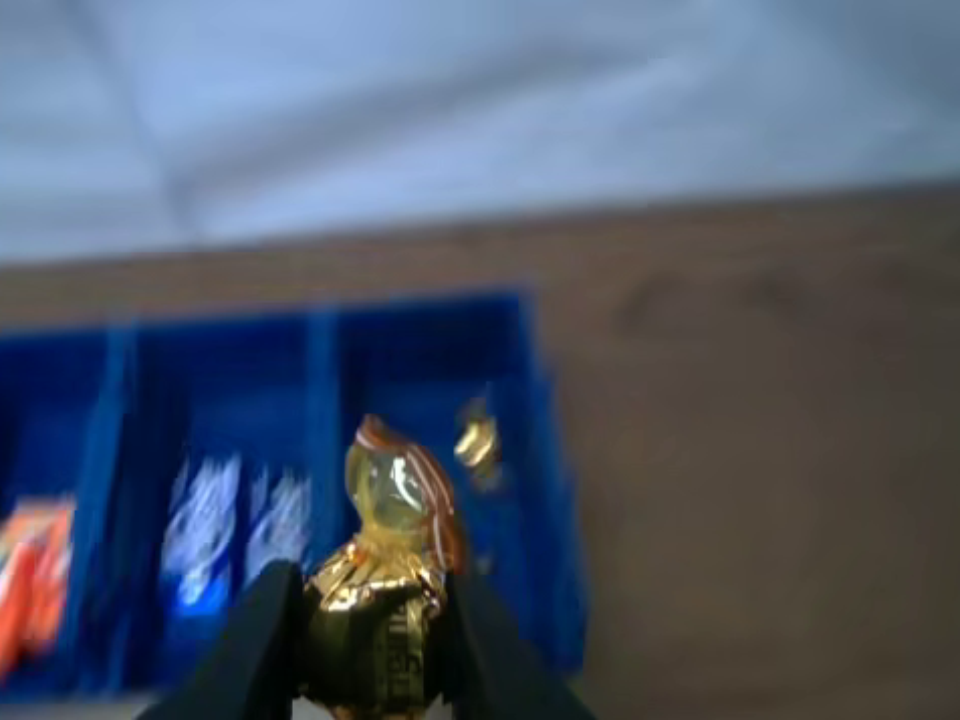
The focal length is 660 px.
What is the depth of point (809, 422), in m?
0.361
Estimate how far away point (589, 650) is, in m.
0.308
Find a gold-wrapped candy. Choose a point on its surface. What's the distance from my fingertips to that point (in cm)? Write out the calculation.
Where the fingertips would meet: at (387, 566), depth: about 9.9 cm
Gold-wrapped candy: at (374, 591), depth: about 8.2 cm
Forward = object depth - fingertip depth = 8.2 - 9.9 = -1.7 cm
Right of the fingertips: about -0.2 cm
Down from the fingertips: about -0.2 cm
Total distance = sqrt(forward^2 + right^2 + down^2) = sqrt((-1.7)^2 + (-0.2)^2 + (-0.2)^2) = 1.7 cm
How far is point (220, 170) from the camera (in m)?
0.393
